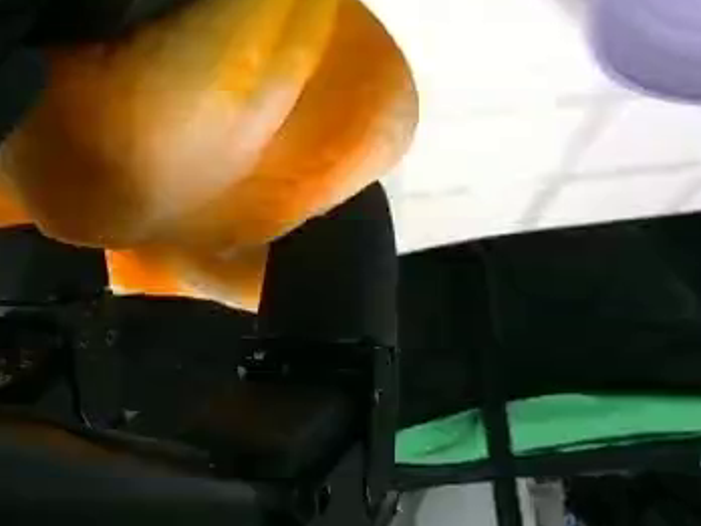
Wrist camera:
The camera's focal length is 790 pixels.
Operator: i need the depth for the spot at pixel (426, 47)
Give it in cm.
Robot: Roughly 27 centimeters
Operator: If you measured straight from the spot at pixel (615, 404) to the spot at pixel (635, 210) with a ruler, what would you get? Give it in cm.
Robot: Roughly 34 centimeters
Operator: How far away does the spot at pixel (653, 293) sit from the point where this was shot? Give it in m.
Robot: Roughly 0.77 meters
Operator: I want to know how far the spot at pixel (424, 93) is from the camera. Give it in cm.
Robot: Roughly 30 centimeters
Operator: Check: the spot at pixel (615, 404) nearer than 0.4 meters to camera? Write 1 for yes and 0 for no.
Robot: 0
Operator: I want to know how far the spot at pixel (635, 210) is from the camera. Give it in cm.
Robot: Roughly 47 centimeters
